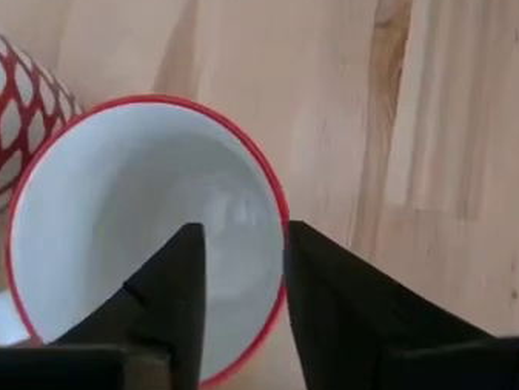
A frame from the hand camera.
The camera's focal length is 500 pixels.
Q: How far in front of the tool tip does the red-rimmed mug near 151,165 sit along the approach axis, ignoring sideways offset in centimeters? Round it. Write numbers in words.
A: Seven centimetres.
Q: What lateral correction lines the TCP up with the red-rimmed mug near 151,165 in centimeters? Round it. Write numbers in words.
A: Left: three centimetres.
